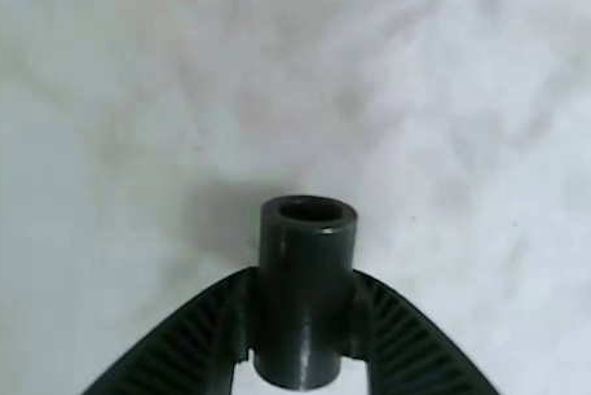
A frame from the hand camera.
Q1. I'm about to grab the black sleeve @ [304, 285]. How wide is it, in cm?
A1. 1.8 cm

